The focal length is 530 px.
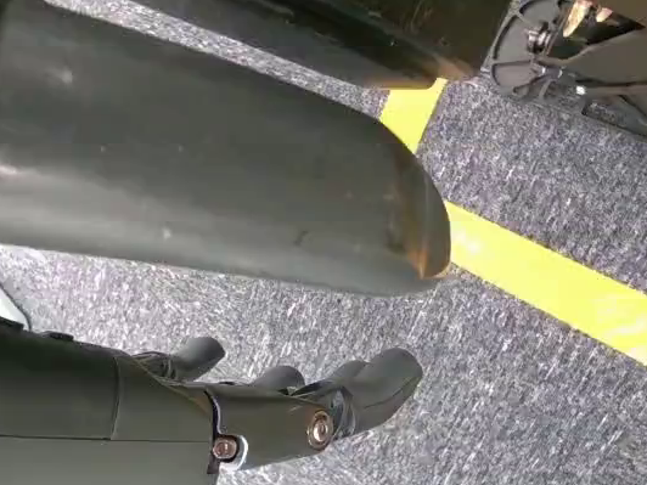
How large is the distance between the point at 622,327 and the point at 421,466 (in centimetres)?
31.7

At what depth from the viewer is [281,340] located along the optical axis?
0.825 metres

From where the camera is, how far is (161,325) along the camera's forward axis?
0.963 m

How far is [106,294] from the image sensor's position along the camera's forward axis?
40.73 inches

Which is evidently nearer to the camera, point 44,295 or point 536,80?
point 536,80

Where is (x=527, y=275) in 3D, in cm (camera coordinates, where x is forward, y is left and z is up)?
(63.2, -23.4, -3.9)

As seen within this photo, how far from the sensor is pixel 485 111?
638 millimetres

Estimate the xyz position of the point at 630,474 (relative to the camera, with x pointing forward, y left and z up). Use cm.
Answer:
(59.7, -33.7, -25.7)

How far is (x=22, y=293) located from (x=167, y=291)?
1.682 ft

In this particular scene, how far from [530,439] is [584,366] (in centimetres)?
11.3

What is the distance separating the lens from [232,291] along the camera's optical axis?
861 mm

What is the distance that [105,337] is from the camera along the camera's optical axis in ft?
3.468

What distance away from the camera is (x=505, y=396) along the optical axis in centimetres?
65.8

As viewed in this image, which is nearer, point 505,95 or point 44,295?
point 505,95

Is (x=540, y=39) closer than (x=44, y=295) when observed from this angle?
Yes

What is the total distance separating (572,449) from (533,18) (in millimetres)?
479

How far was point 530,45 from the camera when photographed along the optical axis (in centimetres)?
56.6

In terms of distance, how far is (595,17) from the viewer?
30.0 cm

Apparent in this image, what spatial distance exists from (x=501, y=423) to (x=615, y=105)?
1.261ft

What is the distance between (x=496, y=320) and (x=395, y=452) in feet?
0.808

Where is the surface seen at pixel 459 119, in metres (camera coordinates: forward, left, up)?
(0.653, -0.160, 0.147)
